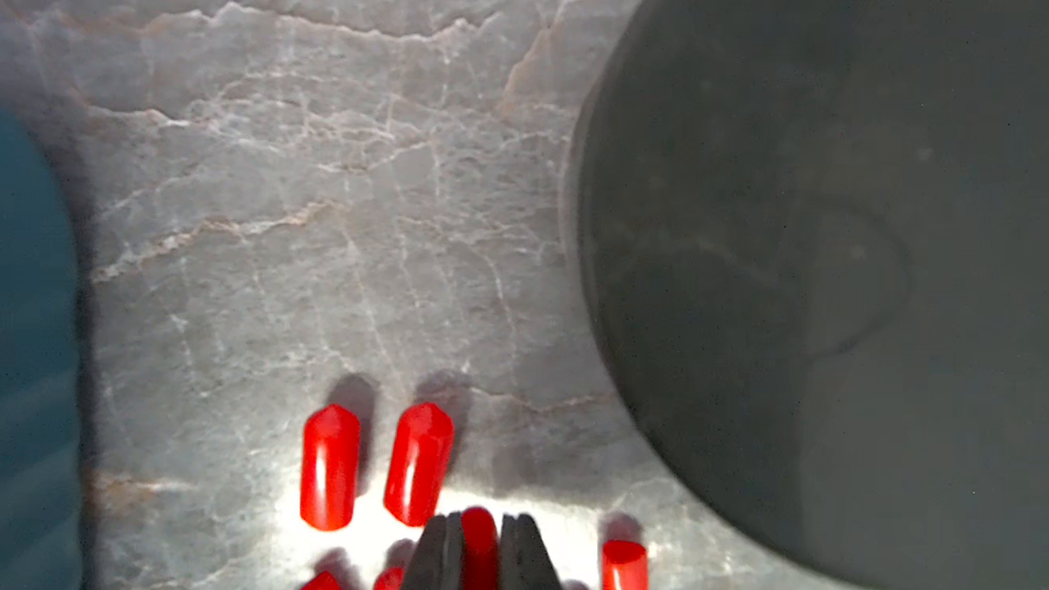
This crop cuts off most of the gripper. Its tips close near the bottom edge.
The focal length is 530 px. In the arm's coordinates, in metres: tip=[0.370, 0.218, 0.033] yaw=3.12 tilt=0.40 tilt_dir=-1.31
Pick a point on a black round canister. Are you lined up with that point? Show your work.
Black round canister: at (904, 197)
Spot straight below the gripper: (481, 534)
Error right in the picture ≈ 0.042 m
Error up in the picture ≈ 0.058 m
Picture right, in the arm's axes = (cos(yaw), sin(yaw)) = (cos(3.12), sin(3.12)) = (-1.000, 0.022)
Picture up, in the arm's axes = (-sin(yaw), cos(yaw)) = (-0.022, -1.000)
Move = error right × picture right + error up × picture up = 0.042 × (-1.000, 0.022) + 0.058 × (-0.022, -1.000) = (-0.043, -0.057) m
Target = tip + move = (0.370, 0.218) + (-0.043, -0.057) = (0.327, 0.161) m
Length of the move = √((-0.043)² + (-0.057)²) = 0.071 m
Lined up (within 0.02 m)? 0.071 ≥ 0.02, so no
